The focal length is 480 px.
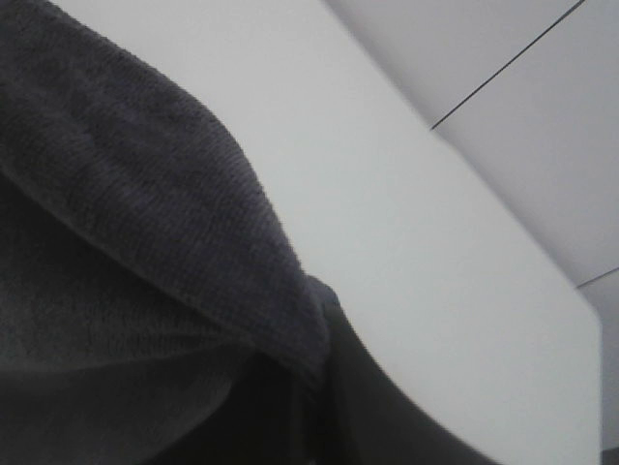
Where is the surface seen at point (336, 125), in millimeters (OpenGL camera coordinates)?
(36, 123, -659)

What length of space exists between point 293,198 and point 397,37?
1.404 feet

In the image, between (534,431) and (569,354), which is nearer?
(534,431)

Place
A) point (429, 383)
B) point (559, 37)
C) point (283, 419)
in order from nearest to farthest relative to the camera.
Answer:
point (283, 419) < point (429, 383) < point (559, 37)

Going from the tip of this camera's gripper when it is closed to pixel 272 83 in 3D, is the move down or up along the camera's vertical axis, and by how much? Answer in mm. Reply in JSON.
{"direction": "up", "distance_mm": 197}

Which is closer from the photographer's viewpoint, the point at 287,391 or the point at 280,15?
the point at 287,391

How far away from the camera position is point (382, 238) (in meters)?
0.59

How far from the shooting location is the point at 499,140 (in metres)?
0.82

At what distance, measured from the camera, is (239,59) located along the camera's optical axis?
59.5cm

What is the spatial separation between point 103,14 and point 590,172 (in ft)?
2.42

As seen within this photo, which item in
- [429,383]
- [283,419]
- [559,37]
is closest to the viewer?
[283,419]

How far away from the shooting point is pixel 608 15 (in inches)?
26.47

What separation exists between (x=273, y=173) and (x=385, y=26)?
42.4cm

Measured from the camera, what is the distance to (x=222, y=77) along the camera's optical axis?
0.55 m

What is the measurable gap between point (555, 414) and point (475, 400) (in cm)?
17.9

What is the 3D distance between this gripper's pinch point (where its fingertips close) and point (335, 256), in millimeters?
392

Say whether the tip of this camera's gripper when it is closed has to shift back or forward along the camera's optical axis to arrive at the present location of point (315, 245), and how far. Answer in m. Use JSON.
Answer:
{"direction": "forward", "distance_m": 0.381}

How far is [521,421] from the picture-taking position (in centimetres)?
58.3

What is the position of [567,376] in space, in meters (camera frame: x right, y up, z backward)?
(0.376, -0.234, -0.713)

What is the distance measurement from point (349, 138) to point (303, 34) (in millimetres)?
197

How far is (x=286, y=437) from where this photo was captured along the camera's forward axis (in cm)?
6.6

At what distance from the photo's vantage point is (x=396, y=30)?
799 millimetres

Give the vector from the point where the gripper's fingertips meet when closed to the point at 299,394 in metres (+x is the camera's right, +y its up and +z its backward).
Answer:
(-0.002, 0.002, 0.041)

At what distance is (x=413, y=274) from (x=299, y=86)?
288 mm

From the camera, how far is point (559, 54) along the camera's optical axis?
0.72 meters

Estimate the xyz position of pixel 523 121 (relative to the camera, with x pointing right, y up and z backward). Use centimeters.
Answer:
(34.5, 15.2, -78.5)

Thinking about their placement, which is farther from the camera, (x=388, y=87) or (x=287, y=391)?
(x=388, y=87)
